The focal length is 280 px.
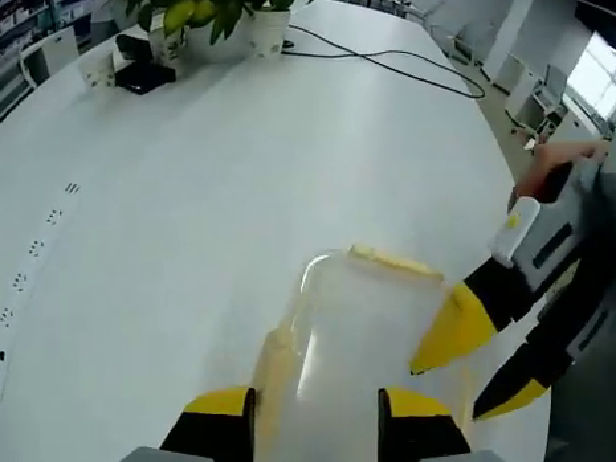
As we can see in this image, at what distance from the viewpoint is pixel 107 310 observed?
0.183m

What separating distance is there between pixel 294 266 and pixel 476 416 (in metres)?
0.177

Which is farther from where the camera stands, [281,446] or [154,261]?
[154,261]

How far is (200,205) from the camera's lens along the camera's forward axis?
10.01 inches

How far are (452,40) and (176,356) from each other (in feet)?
11.261

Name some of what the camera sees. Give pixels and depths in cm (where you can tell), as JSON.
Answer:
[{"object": "clear container", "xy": [342, 397]}, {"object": "yellow latch", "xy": [395, 260], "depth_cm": 24.7}, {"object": "white counter", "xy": [164, 223], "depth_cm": 23.8}]

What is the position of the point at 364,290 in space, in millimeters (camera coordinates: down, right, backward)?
(50, 48, -228)

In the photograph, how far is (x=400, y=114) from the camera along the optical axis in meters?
0.409

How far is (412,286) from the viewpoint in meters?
0.236

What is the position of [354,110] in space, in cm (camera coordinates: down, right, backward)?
(-18.2, 6.8, -39.0)

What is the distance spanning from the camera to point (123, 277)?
0.202 metres

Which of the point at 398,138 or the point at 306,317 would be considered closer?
the point at 306,317

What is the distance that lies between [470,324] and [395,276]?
144 mm

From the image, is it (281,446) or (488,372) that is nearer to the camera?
(281,446)

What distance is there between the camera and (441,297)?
23.4 cm

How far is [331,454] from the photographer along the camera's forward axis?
0.150m

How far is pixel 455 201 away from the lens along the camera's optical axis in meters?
0.311

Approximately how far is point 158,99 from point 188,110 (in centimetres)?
7.8
